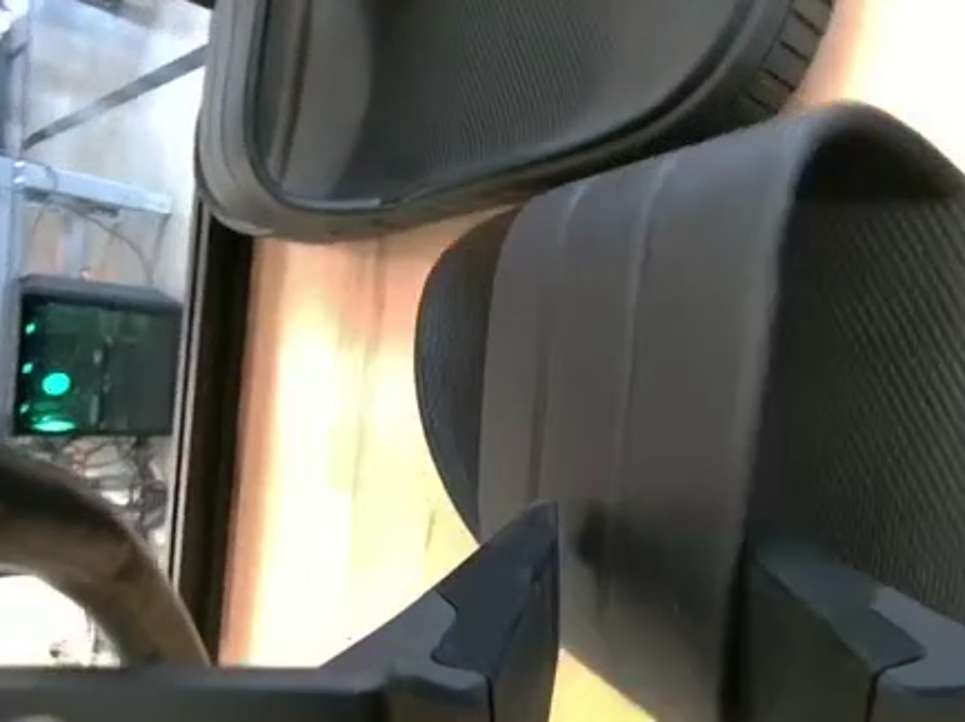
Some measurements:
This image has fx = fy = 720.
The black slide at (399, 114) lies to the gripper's left.
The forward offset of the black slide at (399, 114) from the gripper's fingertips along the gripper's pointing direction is 0.119 m.
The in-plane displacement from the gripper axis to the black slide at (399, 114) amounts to 0.058 m to the left and 0.064 m up.
